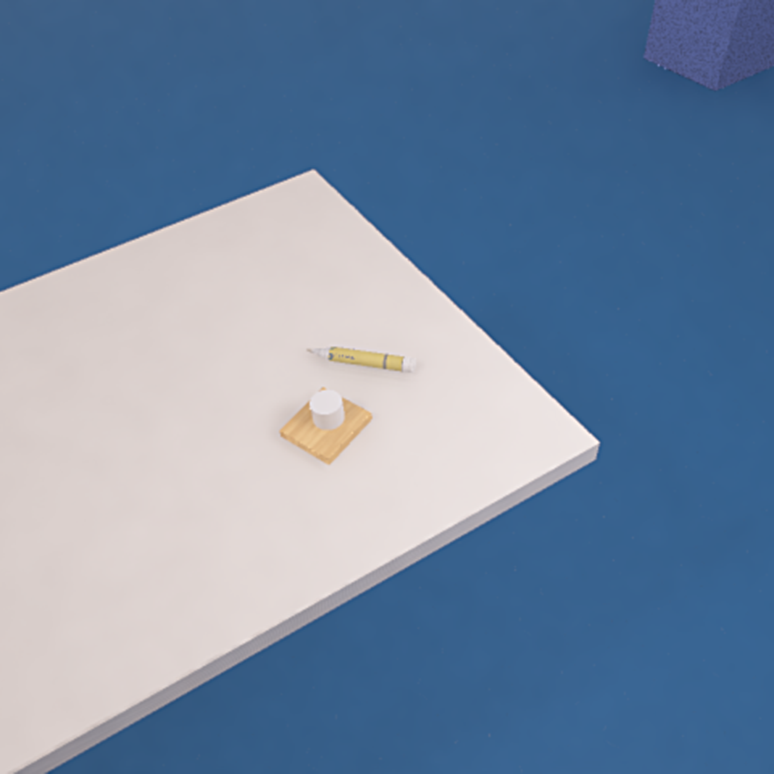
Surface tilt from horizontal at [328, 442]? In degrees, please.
1

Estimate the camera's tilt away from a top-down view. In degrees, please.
42

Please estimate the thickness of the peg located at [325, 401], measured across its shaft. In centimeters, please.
3.1

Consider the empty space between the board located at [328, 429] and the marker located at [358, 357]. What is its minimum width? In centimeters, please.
4.0

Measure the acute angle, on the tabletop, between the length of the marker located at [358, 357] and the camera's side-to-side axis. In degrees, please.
15

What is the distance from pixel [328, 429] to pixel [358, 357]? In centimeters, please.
9.6

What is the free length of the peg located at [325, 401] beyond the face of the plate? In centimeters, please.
2.4

